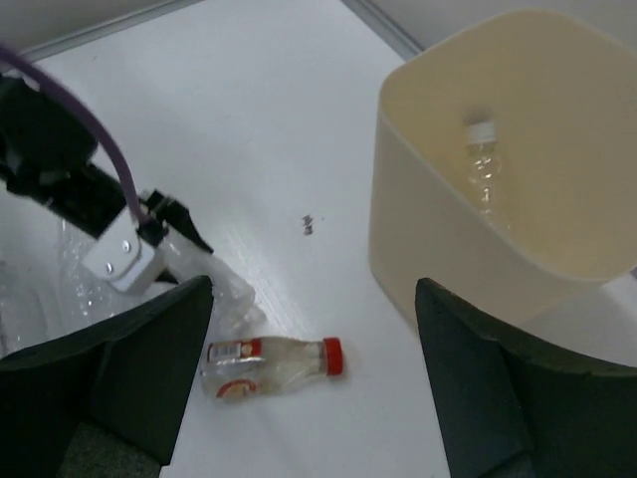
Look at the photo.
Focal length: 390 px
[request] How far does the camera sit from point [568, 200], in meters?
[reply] 0.399 meters.
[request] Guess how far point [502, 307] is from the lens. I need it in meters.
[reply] 0.269 meters.
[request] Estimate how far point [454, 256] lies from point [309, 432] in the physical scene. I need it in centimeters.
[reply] 26.3 centimeters.
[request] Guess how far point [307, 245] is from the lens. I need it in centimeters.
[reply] 51.4 centimeters.
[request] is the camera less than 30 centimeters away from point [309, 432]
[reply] Nope.
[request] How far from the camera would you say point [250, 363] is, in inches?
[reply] 15.8 inches.
